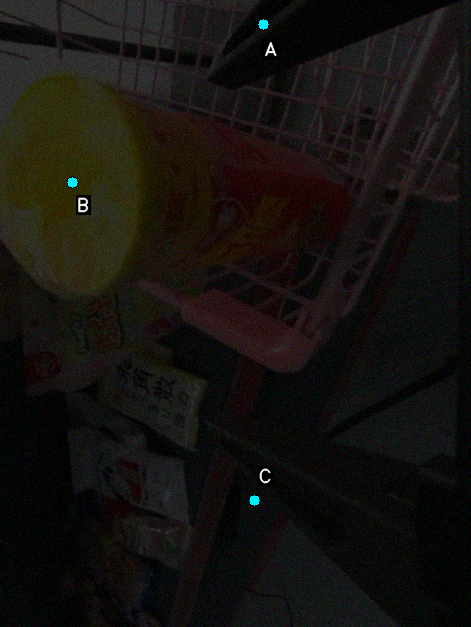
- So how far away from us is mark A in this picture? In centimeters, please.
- approx. 9.8 cm
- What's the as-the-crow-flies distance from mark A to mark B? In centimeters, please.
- approx. 6.8 cm
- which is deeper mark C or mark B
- mark C
